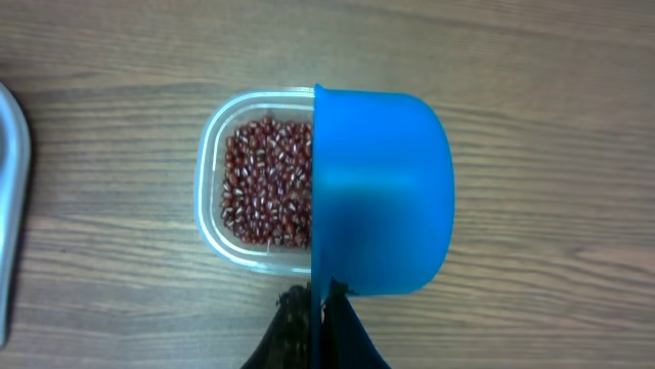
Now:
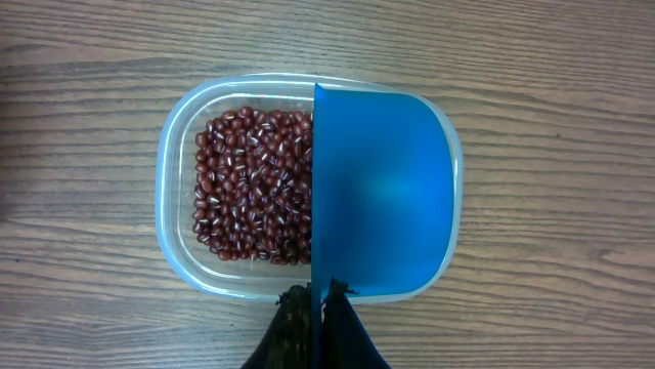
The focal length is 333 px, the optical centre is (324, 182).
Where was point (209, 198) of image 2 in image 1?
[234, 190]
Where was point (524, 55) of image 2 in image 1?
[495, 81]
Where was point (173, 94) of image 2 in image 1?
[203, 111]
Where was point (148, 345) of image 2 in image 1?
[171, 331]
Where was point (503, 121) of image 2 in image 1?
[480, 135]
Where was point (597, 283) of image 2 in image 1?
[574, 278]
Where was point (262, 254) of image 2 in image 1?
[277, 240]
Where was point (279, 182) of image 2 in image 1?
[293, 177]
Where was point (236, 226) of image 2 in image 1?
[256, 214]
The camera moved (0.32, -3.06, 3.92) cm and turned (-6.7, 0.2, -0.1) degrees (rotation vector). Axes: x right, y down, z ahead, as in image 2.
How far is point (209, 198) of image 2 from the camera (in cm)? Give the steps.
Same point in image 1: (234, 190)
Lens distortion: small
Without the rotation = (234, 190) rotated by (6.7, -0.2, 0.1) degrees = (232, 151)
Disparity in y = 151 − 198 = -47 px
Pixels from centre = 151 − 182 = -31 px
Depth = (focal length × move down − pixels from centre × move ahead) / disparity = (333 × (-3.06) − (-31) × 3.92) / (-47) = (-1018.98 − (-121.52)) / (-47) = -897.46 / (-47) = 19.1 cm
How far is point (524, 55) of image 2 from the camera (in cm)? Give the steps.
Same point in image 1: (495, 81)
Lens distortion: small
Without the rotation = (495, 81) rotated by (6.7, -0.2, 0.1) degrees = (501, 37)
Disparity in x = 501 − 524 = -23 px
Pixels from centre = 501 − 324 = 177 px
Depth = (focal length × move right − pixels from centre × move ahead) / disparity = (333 × 0.32 − 177 × 3.92) / (-23) = (106.56 − 693.84) / (-23) = -587.28 / (-23) = 25.5 cm
